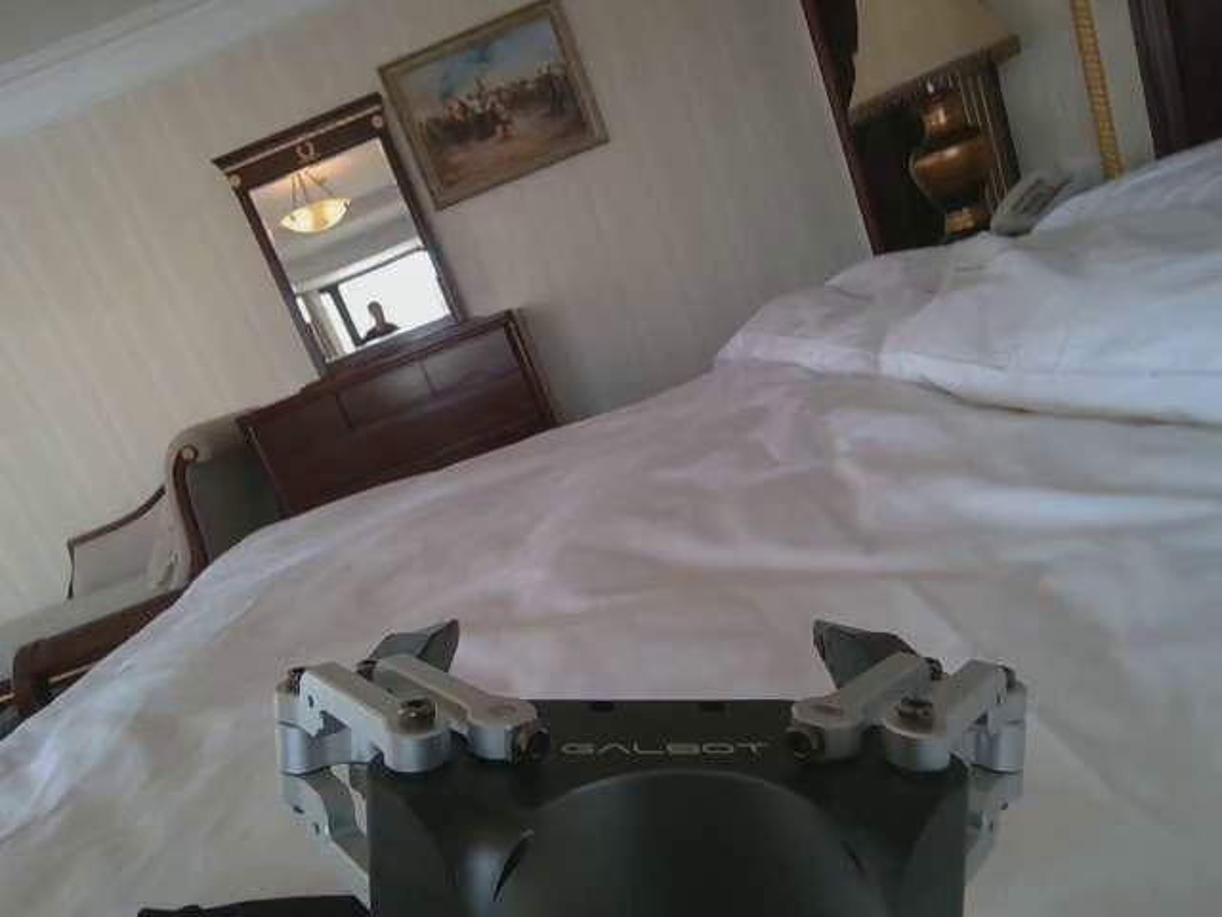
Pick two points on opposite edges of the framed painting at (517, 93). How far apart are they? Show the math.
Physical span ≈ 77.8 cm
Opposite edges: (410, 137), (583, 67)
Apparent span = √((583 − 410)² + (137 − 67)²) = 187 px
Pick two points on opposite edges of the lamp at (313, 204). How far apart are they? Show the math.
Physical span ≈ 22.7 cm
Opposite edges: (293, 199), (346, 213)
Apparent span = √((346 − 293)² + (213 − 199)²) = 55 px
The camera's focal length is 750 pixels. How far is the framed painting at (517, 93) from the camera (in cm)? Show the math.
Depth = focal length × physical span ÷ apparent span = 750 × 77.8 ÷ 187 = 312.0 cm
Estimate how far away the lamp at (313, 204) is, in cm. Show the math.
Depth = focal length × physical span ÷ apparent span = 750 × 22.7 ÷ 55 = 309.5 cm
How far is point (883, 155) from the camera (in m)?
3.036
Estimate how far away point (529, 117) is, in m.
3.114
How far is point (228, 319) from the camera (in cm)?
324.8
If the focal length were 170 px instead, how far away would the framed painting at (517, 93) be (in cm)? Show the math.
Depth = focal length × physical span ÷ apparent span = 170 × 77.8 ÷ 187 = 70.7 cm
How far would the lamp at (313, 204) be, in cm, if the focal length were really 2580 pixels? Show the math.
Depth = focal length × physical span ÷ apparent span = 2580 × 22.7 ÷ 55 = 1064.8 cm
